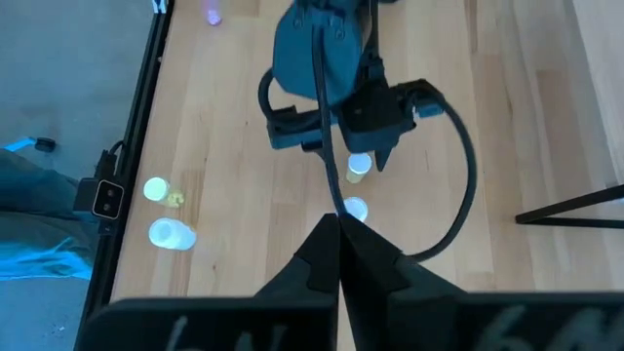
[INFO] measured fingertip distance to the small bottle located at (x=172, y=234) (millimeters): 296
